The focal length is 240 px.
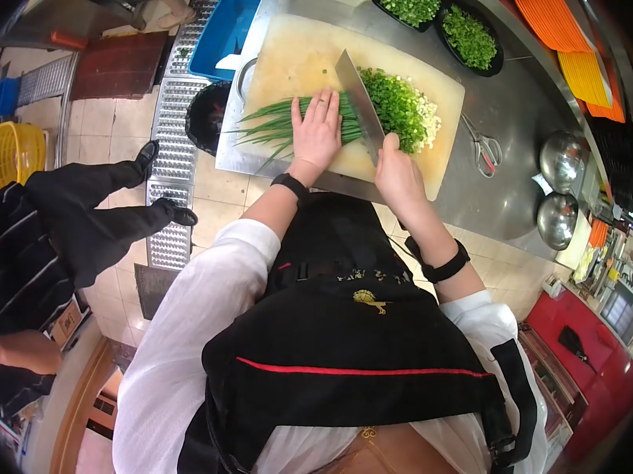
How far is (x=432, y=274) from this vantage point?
326 millimetres

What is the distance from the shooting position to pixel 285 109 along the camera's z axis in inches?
15.15

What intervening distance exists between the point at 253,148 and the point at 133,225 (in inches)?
28.49

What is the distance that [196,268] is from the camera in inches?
10.02

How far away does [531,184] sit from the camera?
1.797 feet

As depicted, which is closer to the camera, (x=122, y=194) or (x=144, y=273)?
(x=122, y=194)

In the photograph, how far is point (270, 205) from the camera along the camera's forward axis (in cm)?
34.8

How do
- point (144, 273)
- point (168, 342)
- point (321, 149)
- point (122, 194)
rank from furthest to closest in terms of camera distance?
point (144, 273) → point (122, 194) → point (321, 149) → point (168, 342)

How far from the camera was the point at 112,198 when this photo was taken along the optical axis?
105.2 cm

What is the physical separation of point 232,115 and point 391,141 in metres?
0.285

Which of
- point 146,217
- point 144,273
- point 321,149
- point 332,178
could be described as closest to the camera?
point 321,149

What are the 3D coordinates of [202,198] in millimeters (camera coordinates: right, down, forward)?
(-616, -210, 1193)

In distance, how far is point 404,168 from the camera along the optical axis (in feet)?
1.015

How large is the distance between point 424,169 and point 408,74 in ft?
0.683

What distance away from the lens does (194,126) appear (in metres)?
0.769

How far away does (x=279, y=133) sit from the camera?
1.319 ft

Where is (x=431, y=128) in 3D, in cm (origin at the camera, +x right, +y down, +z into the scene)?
(24.1, -22.3, 42.5)

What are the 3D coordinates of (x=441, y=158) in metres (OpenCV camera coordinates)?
(0.279, -0.175, 0.466)

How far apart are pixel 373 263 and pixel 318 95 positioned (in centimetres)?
29.4

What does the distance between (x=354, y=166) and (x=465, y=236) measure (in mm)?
1438

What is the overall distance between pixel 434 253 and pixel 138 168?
1.208m

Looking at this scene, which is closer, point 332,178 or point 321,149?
point 321,149
